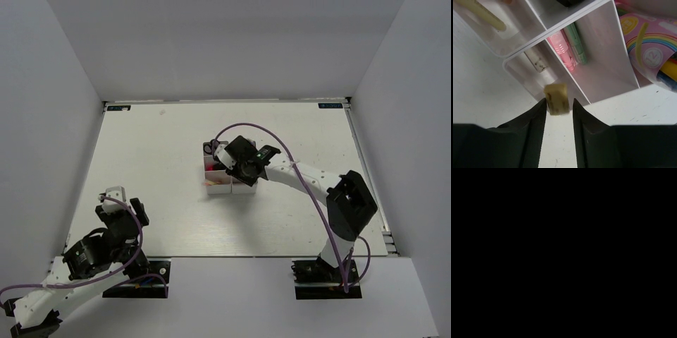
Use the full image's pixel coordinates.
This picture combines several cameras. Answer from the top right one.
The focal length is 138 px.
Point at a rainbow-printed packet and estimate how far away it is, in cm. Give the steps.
Pixel: (649, 46)
Edge pixels: (643, 76), (650, 16)
Size in pixels = sqrt((650 - 643)**2 + (76 - 16)**2) = 60 px
Actual size ~ 4.8 cm
Distance = focal length * actual size / size in pixels = 138 * 4.8 / 60 = 11.0 cm
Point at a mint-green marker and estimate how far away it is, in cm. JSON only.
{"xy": [579, 49], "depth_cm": 19.7}
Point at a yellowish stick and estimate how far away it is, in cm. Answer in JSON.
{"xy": [486, 15], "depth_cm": 13.3}
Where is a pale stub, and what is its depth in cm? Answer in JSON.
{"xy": [536, 60], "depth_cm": 19.8}
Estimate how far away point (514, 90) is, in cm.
21.9
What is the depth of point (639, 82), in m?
0.140
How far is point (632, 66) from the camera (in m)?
0.125
